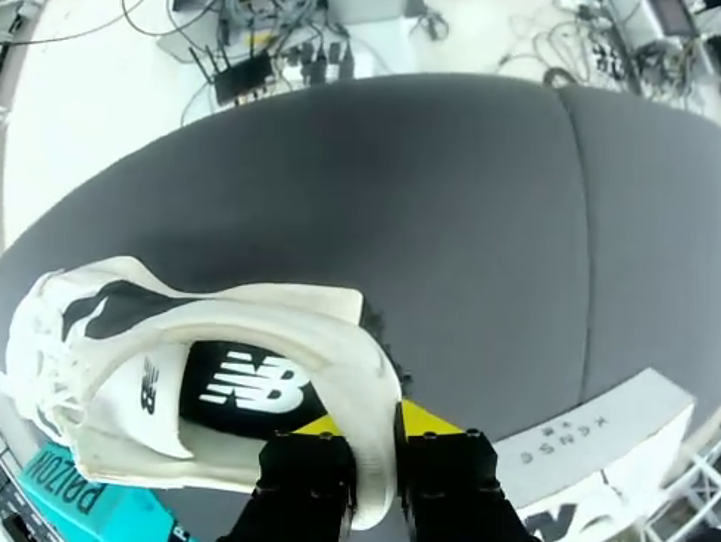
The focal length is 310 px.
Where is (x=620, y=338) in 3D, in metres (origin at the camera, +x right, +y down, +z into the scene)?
(0.316, 0.079, 0.275)

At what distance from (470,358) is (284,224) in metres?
0.213

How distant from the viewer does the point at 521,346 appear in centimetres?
27.7

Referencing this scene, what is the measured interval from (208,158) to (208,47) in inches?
33.58

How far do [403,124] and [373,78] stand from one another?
5.3 centimetres

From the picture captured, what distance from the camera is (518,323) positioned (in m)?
0.273

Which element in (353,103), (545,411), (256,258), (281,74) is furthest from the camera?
(281,74)

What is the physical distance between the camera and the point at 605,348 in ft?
0.911

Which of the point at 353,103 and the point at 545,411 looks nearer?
the point at 353,103

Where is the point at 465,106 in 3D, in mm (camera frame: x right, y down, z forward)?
(91, -148, 240)

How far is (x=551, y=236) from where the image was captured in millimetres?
257

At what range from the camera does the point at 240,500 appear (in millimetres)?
329

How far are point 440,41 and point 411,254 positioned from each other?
1073 millimetres

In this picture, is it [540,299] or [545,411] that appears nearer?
[540,299]

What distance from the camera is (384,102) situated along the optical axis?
24.1 centimetres

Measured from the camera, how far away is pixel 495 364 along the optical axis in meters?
0.281

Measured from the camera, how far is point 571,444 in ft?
0.804
